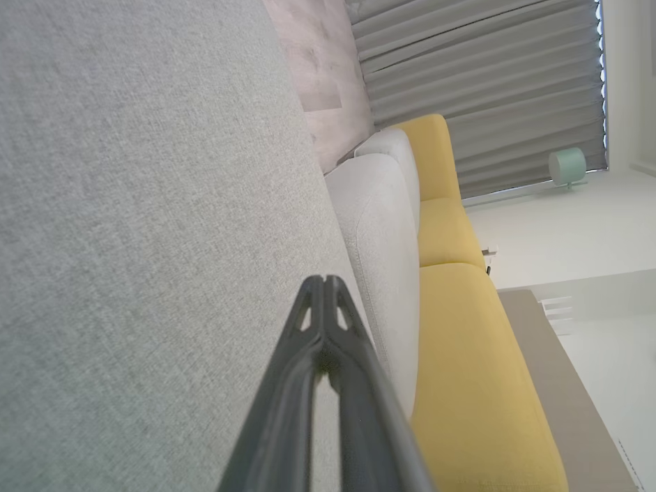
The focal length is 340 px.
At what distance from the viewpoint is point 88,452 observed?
105 millimetres

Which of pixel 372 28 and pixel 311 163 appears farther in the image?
pixel 372 28

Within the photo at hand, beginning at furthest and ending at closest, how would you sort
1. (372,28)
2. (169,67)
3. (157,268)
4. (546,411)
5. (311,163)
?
(372,28) > (546,411) > (311,163) > (169,67) > (157,268)

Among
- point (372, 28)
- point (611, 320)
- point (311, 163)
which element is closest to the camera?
point (311, 163)

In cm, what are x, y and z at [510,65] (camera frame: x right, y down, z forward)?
(164.8, -163.0, 310.0)

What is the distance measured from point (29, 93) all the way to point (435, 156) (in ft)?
9.666

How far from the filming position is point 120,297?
0.127 m

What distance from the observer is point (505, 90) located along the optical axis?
3.182 m

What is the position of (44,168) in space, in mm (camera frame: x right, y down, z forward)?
(-96, -26, 112)

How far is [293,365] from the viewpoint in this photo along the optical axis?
69 millimetres

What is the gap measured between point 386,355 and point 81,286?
0.646m

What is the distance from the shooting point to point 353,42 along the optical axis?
316.6 cm

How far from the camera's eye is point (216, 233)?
186 millimetres

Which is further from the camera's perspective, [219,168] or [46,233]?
[219,168]

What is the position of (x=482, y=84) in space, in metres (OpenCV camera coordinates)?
(1.437, -1.503, 3.202)

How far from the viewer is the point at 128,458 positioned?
11.7 cm

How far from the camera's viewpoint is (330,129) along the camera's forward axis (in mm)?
1887

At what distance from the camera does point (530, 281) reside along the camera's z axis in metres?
1.889

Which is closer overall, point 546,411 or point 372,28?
point 546,411

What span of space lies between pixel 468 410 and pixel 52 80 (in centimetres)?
102.7

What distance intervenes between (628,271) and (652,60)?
224.9 cm

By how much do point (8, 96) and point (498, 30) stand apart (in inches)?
149.80

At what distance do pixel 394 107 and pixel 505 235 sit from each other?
1.709 m
